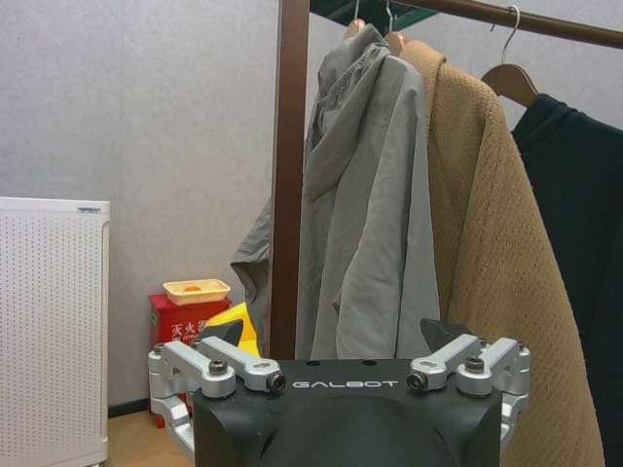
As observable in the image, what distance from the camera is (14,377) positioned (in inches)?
51.53

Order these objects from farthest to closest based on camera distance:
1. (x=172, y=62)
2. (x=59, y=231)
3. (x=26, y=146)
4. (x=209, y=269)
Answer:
(x=209, y=269) → (x=172, y=62) → (x=26, y=146) → (x=59, y=231)

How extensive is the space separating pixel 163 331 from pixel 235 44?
1447 millimetres

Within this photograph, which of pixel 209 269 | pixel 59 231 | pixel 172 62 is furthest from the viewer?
pixel 209 269

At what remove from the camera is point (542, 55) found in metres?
1.464

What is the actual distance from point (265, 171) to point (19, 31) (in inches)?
45.63

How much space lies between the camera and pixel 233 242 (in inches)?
81.24

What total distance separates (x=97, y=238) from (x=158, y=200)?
1.571ft

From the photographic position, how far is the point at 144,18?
1.681m

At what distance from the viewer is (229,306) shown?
1.912 m

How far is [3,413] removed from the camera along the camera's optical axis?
1.310 m

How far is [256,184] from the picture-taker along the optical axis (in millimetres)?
2099

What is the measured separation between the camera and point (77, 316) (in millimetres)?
1384

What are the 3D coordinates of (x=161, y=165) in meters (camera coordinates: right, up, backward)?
(-0.720, 0.345, -1.804)

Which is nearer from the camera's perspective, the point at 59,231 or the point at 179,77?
the point at 59,231

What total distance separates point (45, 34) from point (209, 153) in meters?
0.781

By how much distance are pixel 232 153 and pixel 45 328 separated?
113.2 centimetres

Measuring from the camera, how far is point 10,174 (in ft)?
4.908

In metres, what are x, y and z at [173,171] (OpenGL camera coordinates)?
(-0.673, 0.324, -1.840)

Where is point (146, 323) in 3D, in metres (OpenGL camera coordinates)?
(-0.822, -0.417, -1.878)

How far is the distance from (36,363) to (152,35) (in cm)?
142.6

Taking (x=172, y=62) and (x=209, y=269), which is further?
(x=209, y=269)

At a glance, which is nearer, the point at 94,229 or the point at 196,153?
the point at 94,229
